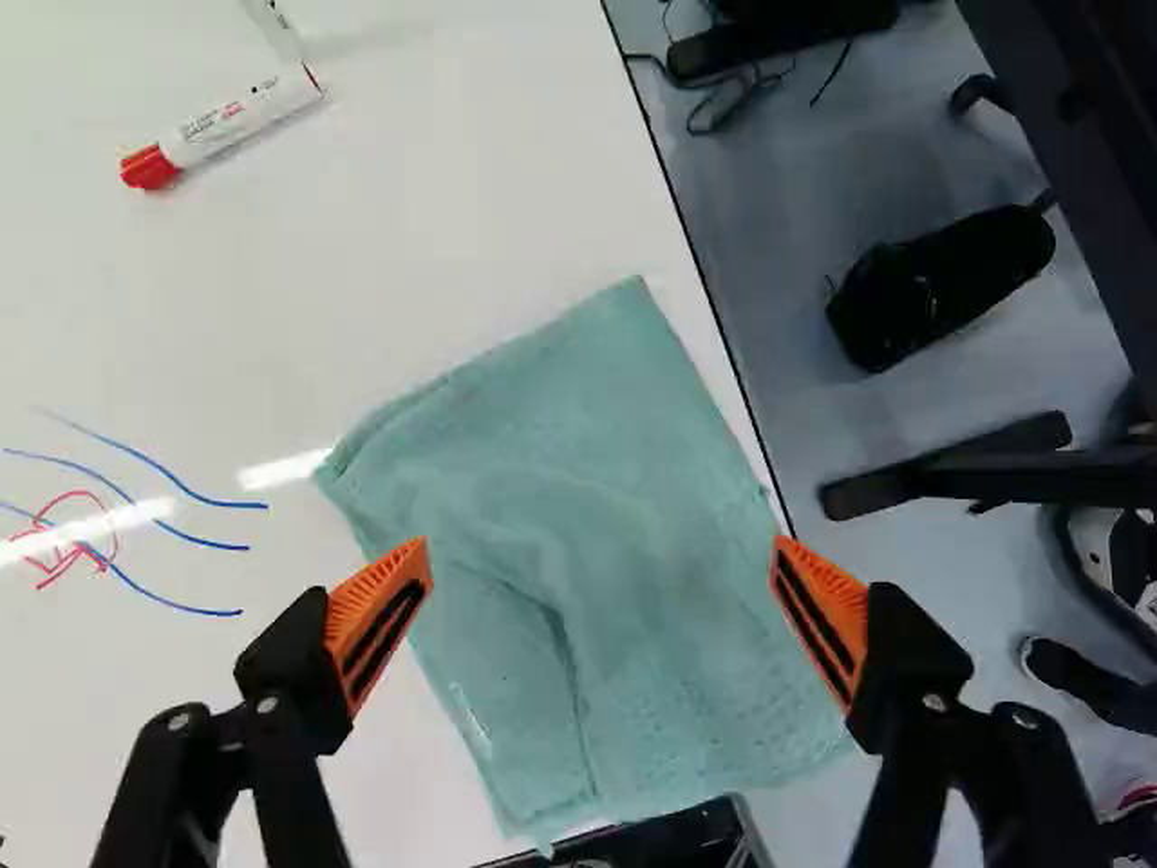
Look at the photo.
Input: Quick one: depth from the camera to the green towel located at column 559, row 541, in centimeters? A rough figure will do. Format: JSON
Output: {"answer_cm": 21}
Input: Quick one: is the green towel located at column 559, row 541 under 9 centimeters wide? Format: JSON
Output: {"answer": false}
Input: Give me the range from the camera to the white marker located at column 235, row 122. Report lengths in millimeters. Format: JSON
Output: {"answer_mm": 233}
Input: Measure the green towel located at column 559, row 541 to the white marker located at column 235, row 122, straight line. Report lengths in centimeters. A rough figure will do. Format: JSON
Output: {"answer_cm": 29}
